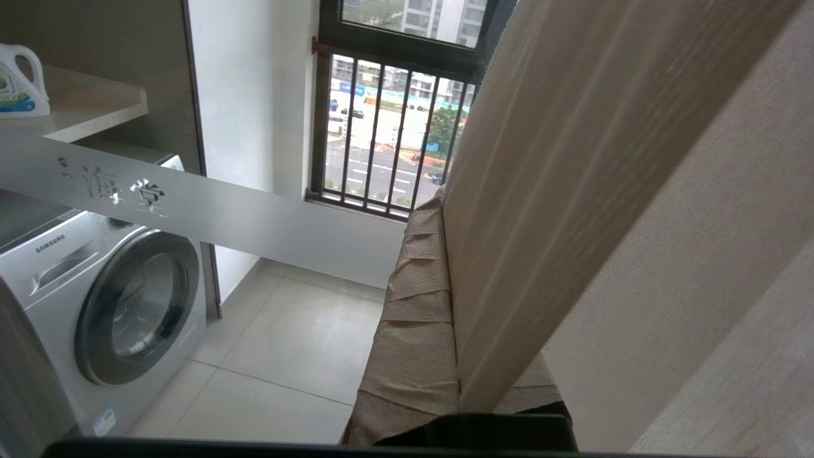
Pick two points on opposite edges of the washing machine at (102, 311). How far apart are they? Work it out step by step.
Actual span ≈ 51.7 cm
Edge pixels: (42, 343), (200, 262)
Span in pixels = √((200 - 42)² + (343 - 262)²) = 178 px
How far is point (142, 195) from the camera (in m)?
0.36
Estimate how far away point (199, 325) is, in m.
1.56
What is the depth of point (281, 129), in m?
1.79
